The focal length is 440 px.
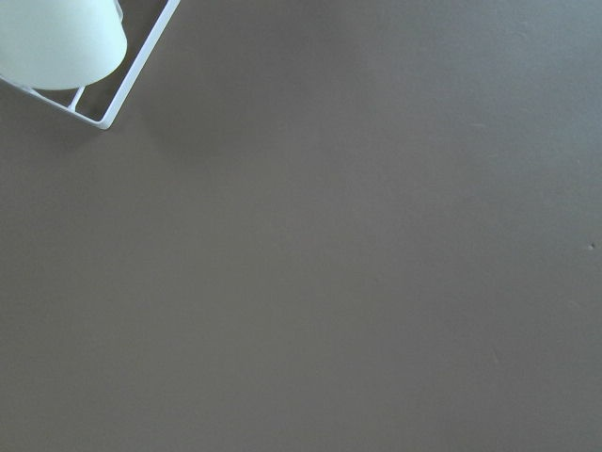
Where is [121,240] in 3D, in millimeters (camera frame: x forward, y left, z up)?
(333, 137, -9)

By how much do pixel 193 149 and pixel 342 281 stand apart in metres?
0.156

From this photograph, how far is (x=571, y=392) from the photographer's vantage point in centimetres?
34.2

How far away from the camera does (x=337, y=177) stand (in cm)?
34.9

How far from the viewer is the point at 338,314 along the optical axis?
33.8cm

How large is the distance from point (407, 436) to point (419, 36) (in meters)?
0.322

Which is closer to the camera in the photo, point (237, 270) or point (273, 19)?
point (237, 270)

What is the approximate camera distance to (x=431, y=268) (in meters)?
0.346

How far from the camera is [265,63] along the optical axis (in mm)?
356

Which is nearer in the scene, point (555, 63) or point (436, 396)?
point (436, 396)

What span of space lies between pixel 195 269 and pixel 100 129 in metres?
0.132

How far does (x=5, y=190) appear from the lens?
0.332 m

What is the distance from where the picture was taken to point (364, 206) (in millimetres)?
348

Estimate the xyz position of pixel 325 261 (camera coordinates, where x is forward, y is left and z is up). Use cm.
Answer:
(34.2, -1.9, -2.6)

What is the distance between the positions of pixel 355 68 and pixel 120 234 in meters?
0.229

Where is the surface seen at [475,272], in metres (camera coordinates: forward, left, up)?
(0.348, -0.139, -0.035)

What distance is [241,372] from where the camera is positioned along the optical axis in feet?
1.080

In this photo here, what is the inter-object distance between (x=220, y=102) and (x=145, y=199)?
9.7cm

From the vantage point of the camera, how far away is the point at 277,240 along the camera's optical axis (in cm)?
34.1

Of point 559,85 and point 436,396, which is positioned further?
point 559,85

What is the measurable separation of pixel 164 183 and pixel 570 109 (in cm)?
33.9
